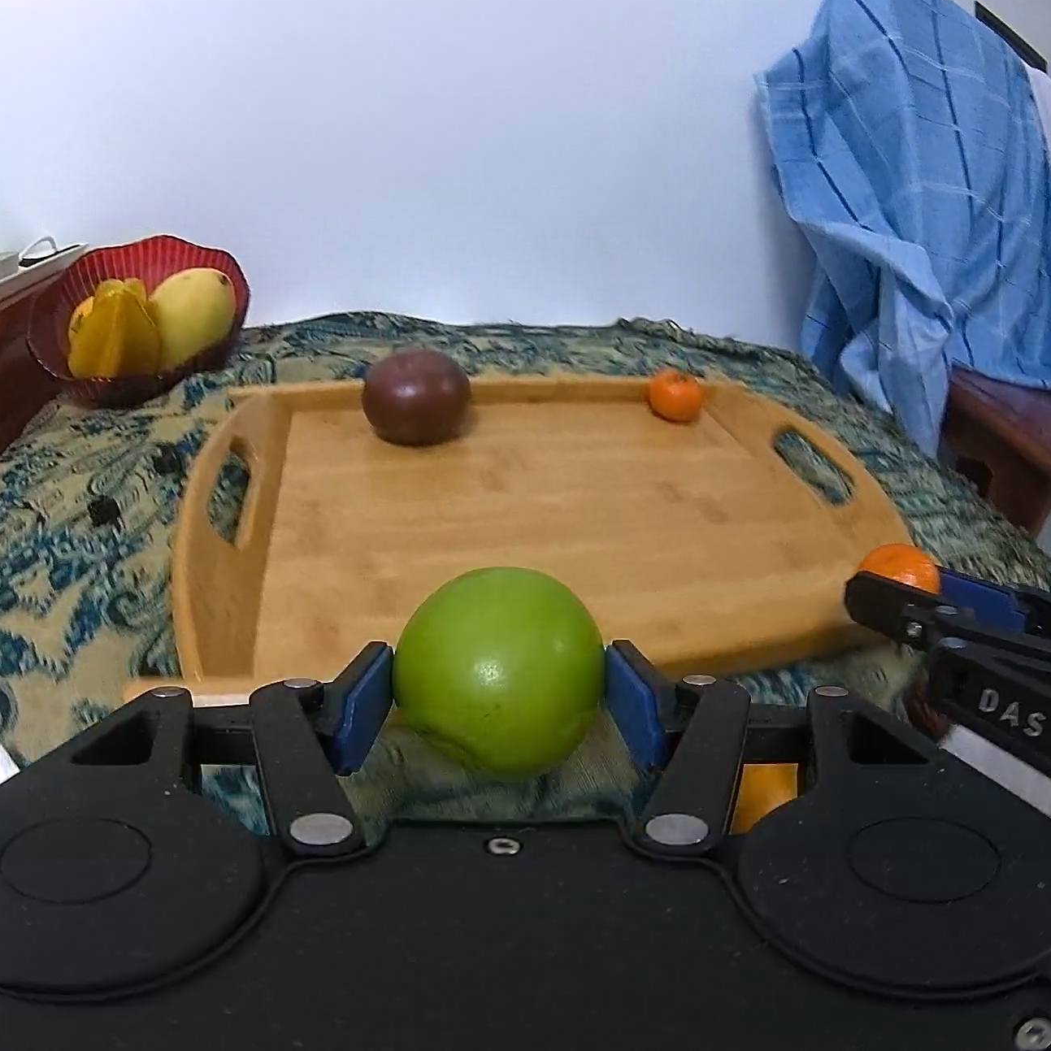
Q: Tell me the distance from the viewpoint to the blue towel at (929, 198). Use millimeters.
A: The camera is 577 mm from the blue towel at (929, 198).
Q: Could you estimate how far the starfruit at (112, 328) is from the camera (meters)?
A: Depth: 0.379 m.
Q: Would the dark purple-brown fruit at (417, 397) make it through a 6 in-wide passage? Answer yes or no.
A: Yes.
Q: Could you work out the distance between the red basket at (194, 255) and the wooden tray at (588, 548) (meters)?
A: Just about 0.505 m.
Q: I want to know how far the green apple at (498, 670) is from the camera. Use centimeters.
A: 12.7 cm, roughly.
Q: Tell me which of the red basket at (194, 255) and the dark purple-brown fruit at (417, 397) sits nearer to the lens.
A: That's the dark purple-brown fruit.
